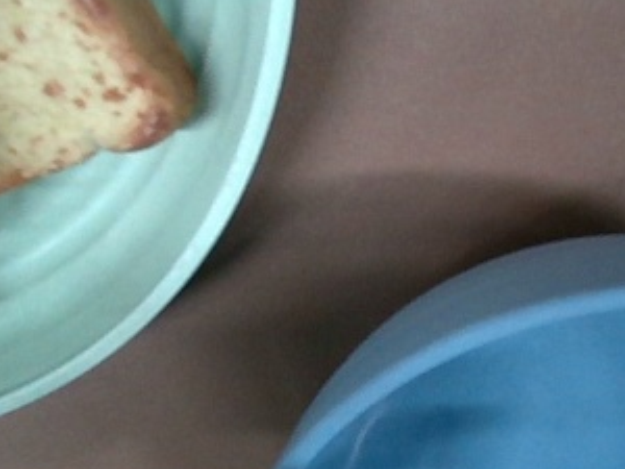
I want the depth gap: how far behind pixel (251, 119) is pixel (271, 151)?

0.031 meters

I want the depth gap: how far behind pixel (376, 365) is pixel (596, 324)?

0.044 meters

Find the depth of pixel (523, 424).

0.177 meters

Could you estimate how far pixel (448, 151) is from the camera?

0.154 meters

